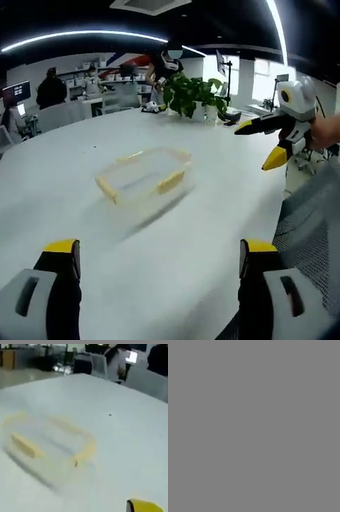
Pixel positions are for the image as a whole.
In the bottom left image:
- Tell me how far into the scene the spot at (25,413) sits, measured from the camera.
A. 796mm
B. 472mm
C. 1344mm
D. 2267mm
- B. 472mm
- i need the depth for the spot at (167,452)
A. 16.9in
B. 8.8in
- A. 16.9in
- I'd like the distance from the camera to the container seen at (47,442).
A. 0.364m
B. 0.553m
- A. 0.364m
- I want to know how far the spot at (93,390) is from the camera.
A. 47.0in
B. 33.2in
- B. 33.2in
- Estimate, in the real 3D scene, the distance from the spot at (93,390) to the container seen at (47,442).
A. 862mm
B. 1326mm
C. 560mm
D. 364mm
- C. 560mm
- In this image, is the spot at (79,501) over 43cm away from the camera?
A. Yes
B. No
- B. No
